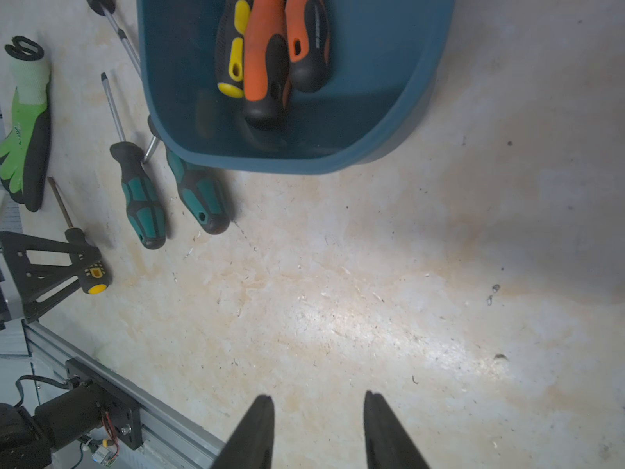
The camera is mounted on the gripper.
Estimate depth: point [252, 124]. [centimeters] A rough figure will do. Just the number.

17

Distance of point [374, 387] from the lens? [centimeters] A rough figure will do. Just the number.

18

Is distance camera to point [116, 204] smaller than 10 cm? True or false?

False

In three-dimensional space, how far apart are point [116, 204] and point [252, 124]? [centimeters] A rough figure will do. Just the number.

24

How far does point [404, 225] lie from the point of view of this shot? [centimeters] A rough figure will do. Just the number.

16

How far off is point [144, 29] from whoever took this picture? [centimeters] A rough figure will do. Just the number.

15

